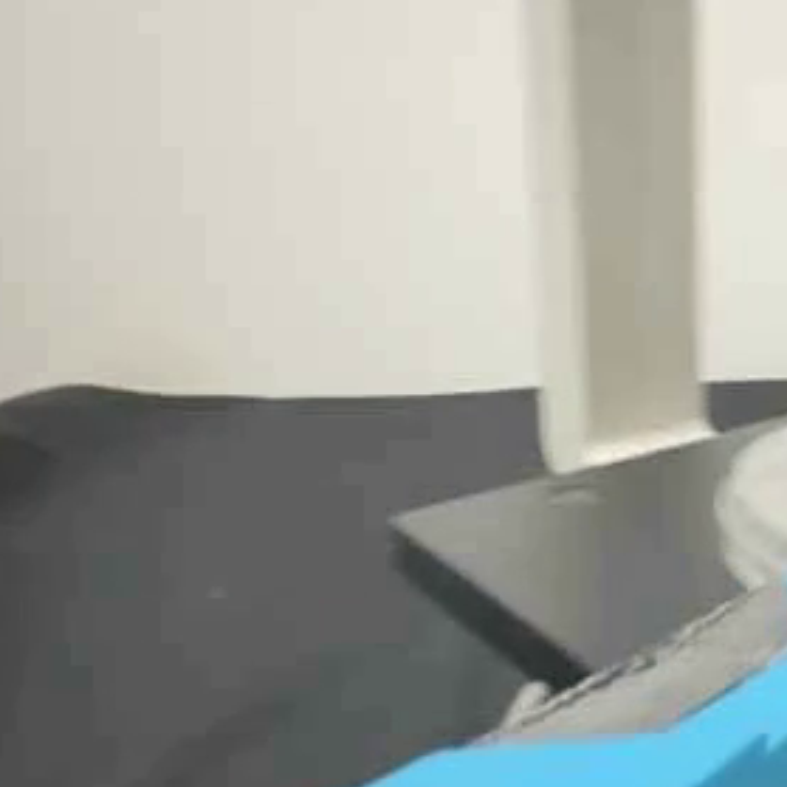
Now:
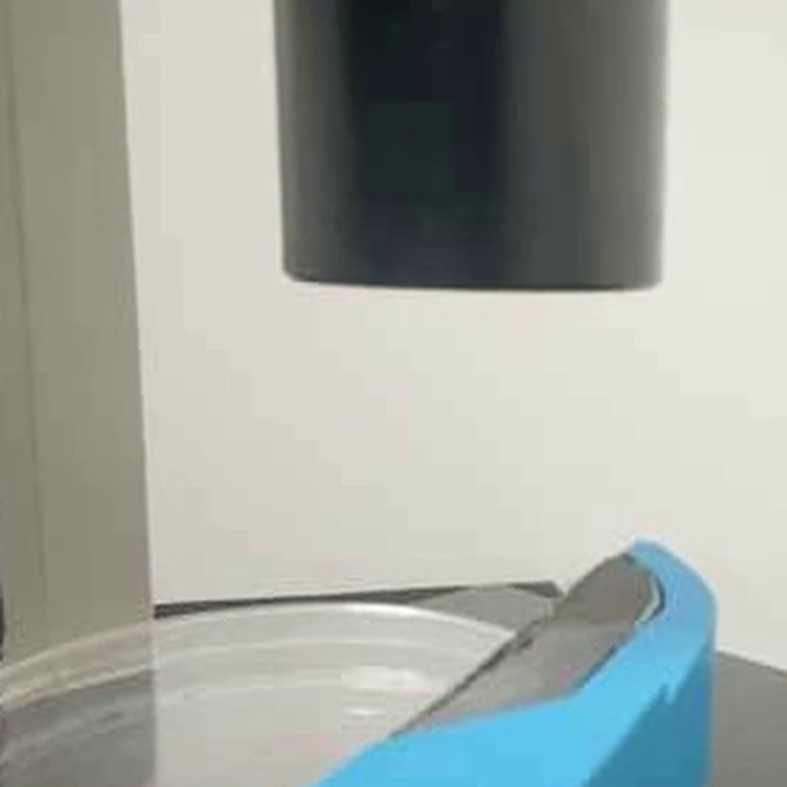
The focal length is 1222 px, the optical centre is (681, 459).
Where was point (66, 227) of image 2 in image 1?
[625, 243]
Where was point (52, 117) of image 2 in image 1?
[624, 169]
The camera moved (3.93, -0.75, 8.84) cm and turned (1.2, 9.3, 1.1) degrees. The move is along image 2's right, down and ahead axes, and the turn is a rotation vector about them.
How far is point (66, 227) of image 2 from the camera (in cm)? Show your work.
In image 1: (625, 243)
Lens distortion: too large to triangulate
Depth by eye ≈ 20.5 cm
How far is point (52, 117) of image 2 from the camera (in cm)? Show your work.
In image 1: (624, 169)
Lens distortion: too large to triangulate
Depth by eye ≈ 20.0 cm
